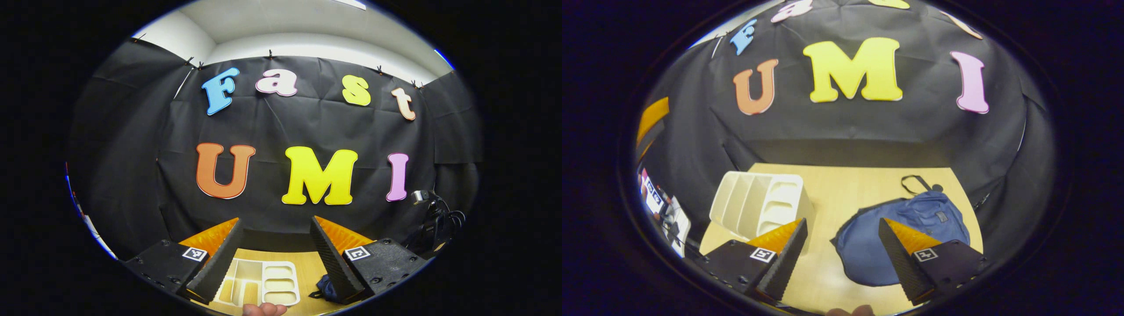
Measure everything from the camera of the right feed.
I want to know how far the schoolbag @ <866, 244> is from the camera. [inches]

Roughly 13.8 inches from the viewpoint.

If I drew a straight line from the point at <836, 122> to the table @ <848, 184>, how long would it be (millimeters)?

Somewhere around 297 millimeters.

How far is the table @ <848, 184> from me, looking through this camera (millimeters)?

Close to 618 millimeters.

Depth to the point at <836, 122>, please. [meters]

The point at <836, 122> sits about 0.546 meters away.

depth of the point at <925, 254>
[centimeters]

6.3 centimeters.

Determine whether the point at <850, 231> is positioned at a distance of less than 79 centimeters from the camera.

Yes

